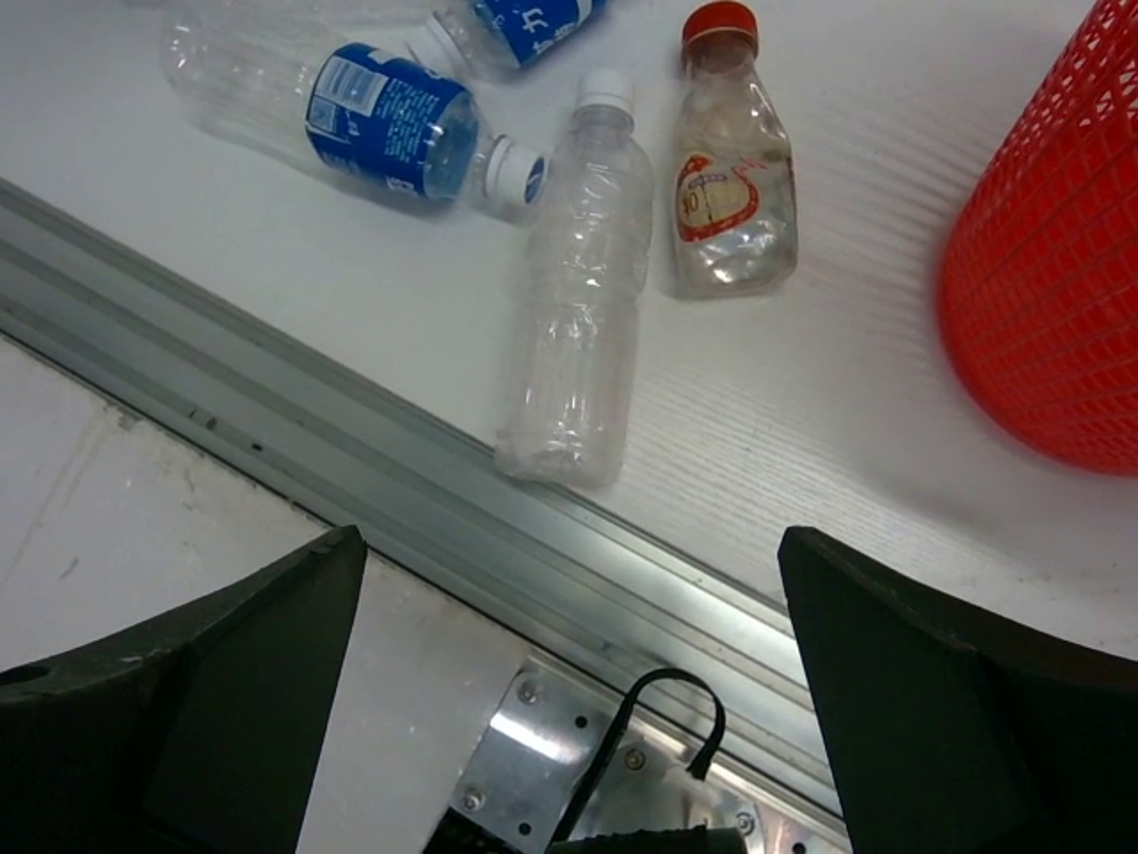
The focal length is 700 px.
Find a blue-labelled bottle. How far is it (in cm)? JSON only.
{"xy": [262, 79], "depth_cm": 41.5}
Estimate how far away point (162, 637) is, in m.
0.088
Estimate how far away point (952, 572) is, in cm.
34.7
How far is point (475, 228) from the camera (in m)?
0.391
